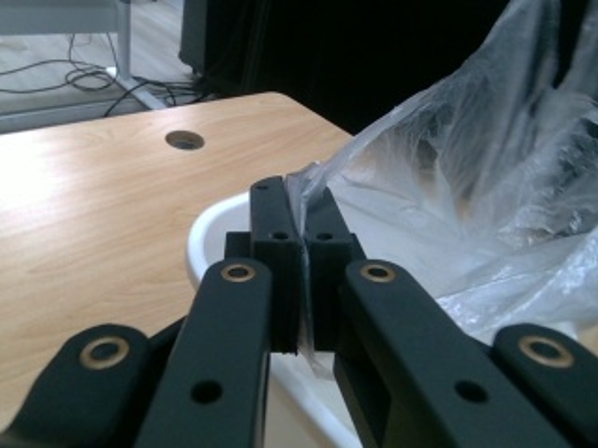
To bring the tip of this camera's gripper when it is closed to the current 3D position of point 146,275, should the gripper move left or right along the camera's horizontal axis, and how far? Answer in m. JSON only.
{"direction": "left", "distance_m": 0.119}

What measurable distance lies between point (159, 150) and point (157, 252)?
0.17 m

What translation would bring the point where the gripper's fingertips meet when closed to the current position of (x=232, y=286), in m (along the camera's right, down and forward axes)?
(-0.007, 0.016, -0.036)

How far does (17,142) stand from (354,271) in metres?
0.46

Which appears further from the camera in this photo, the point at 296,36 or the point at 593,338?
the point at 296,36

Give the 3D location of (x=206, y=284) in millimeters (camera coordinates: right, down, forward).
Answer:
(-17, 11, 72)

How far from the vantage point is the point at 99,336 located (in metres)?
0.06

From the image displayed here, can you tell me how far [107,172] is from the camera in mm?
409

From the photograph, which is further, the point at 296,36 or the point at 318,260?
the point at 296,36

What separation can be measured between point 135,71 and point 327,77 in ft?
3.72

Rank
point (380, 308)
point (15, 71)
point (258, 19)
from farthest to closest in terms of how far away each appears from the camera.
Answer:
point (15, 71), point (258, 19), point (380, 308)

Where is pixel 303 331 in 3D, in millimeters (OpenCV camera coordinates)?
(1, 24, 90)

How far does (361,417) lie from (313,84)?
1513mm

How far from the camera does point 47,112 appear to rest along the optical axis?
1546 mm

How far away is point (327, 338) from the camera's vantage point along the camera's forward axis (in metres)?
0.09

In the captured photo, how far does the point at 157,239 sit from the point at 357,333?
31.4 cm

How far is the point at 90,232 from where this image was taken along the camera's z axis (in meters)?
0.34

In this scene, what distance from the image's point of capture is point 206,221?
152 millimetres

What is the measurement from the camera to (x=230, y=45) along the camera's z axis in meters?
1.69

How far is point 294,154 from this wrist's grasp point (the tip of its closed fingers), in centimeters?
44.5

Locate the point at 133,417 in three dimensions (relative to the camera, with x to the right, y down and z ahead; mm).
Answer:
(-22, 26, 52)

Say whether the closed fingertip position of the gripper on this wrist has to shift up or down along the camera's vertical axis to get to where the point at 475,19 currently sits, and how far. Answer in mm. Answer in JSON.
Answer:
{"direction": "up", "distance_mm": 477}

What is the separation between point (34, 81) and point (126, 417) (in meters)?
2.14

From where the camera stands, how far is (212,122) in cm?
55.4

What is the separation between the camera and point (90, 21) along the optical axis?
5.359ft

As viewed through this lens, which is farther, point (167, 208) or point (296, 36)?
point (296, 36)

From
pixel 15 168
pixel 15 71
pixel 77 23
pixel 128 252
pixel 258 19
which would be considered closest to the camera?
pixel 128 252
